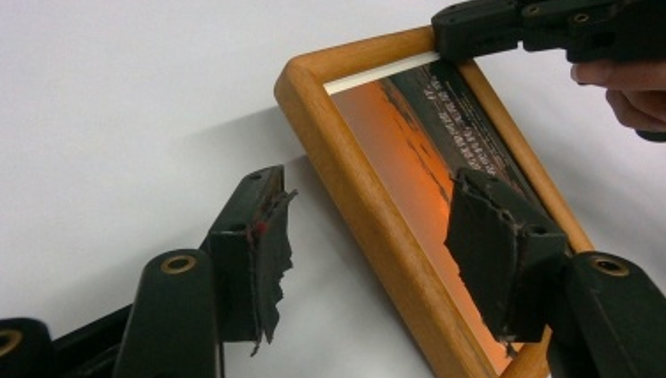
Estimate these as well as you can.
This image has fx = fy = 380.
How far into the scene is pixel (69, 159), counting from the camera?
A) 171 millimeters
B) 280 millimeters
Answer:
A) 171 millimeters
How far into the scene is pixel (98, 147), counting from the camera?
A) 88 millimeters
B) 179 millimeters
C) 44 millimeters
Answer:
B) 179 millimeters
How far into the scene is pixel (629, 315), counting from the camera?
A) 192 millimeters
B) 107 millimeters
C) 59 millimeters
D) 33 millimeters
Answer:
C) 59 millimeters
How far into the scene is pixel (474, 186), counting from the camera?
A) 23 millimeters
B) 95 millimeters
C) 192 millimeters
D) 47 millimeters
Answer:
B) 95 millimeters
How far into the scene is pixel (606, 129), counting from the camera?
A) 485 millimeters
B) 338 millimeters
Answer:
B) 338 millimeters
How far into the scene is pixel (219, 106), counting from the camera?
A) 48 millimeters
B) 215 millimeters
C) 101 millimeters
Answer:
B) 215 millimeters
